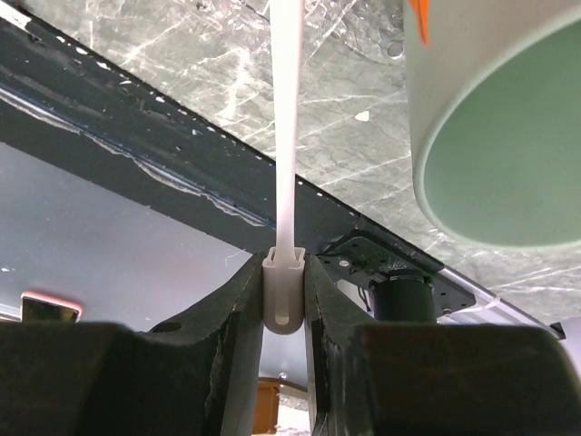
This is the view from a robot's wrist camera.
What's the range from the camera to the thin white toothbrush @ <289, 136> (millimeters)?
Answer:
117
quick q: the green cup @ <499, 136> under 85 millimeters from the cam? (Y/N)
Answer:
N.
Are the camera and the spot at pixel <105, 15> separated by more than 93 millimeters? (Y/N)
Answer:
Y.
